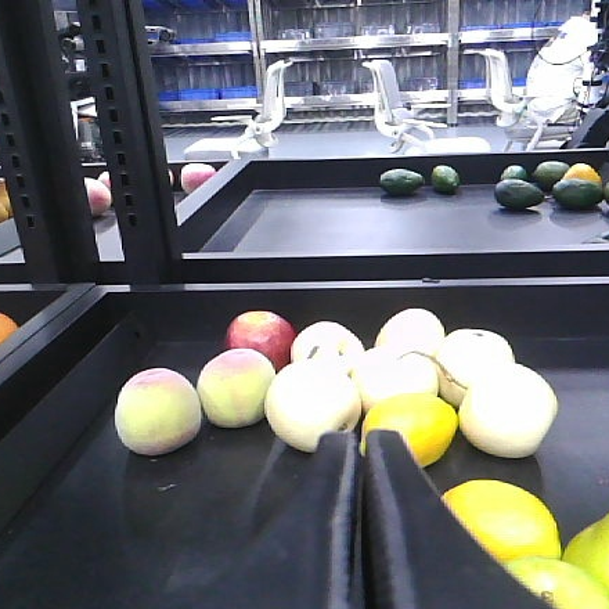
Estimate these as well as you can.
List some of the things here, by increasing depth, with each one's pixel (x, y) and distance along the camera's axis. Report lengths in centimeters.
- yellow lemon: [508, 521]; 44.1 cm
- yellow lemon: [426, 422]; 56.8 cm
- red apple: [267, 332]; 72.3 cm
- green avocado: [572, 194]; 131.7 cm
- green avocado: [514, 194]; 132.3 cm
- yellow lemon: [582, 170]; 136.4 cm
- green avocado: [546, 175]; 144.2 cm
- green avocado: [395, 182]; 146.8 cm
- green avocado: [516, 170]; 146.8 cm
- green avocado: [444, 179]; 147.9 cm

